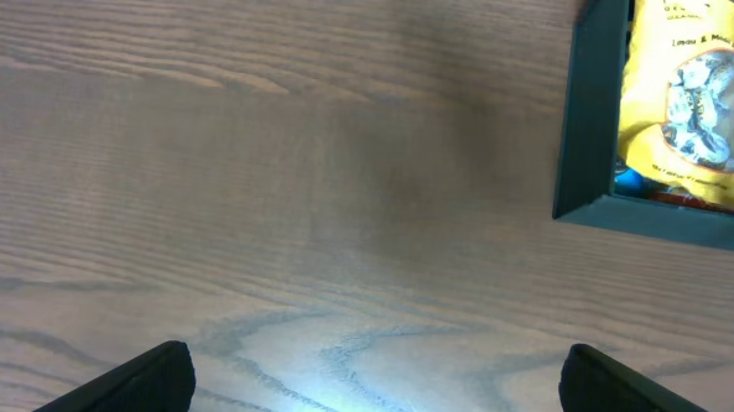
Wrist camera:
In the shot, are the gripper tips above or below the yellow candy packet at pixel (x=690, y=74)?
below

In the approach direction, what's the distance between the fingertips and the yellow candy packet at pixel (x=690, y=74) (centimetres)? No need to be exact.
~21 cm

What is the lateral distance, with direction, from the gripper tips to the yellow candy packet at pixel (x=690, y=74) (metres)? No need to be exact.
0.21 m to the right

